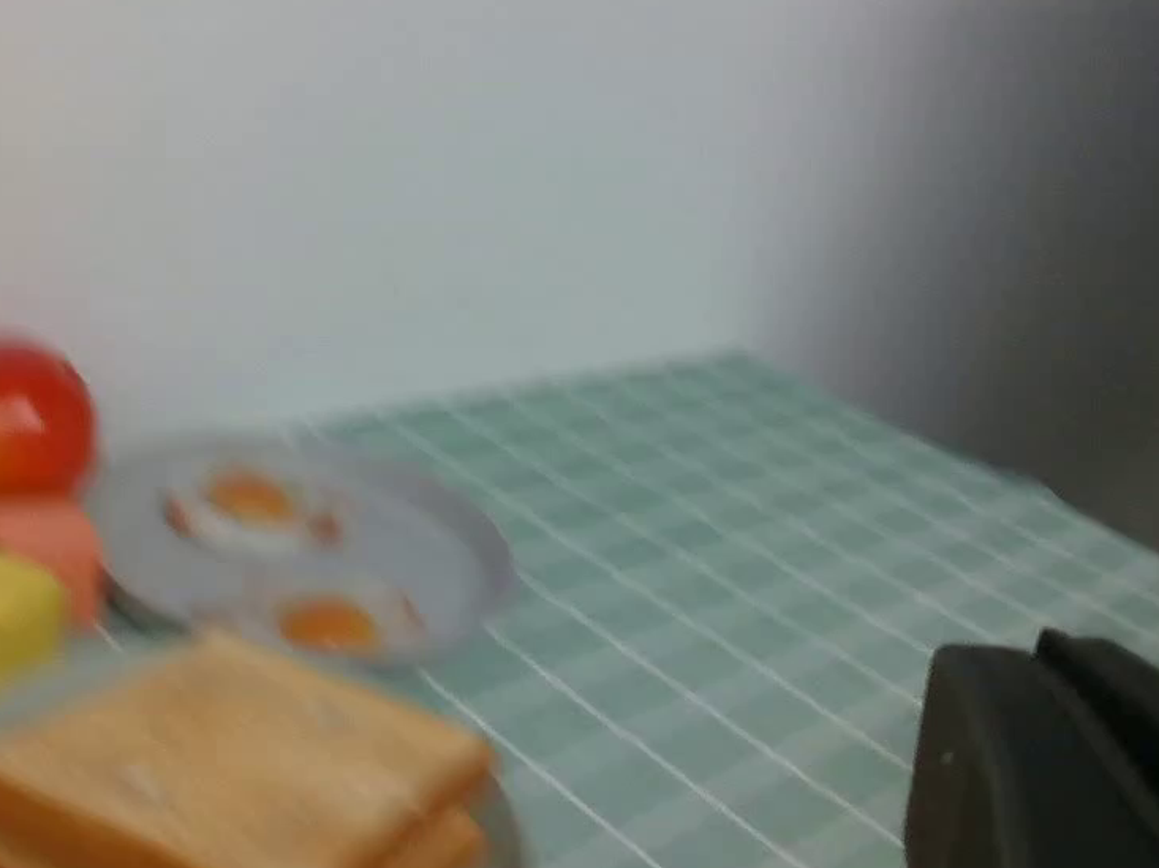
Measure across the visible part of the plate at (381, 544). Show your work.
Actual size ~ 18.4 cm
Opposite edges: (87, 500), (513, 586)
Size in pixels = sqrt((513 - 87)**2 + (586 - 500)**2) = 435 px
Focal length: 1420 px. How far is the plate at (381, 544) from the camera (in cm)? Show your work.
Distance from the camera = focal length * actual size / size in pixels = 1420 * 18.4 / 435 = 60.1 cm
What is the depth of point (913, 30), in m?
1.029
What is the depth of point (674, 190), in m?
0.912
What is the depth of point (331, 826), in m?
0.387
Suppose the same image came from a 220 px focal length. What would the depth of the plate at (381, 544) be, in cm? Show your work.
Distance from the camera = focal length * actual size / size in pixels = 220 * 18.4 / 435 = 9.3 cm
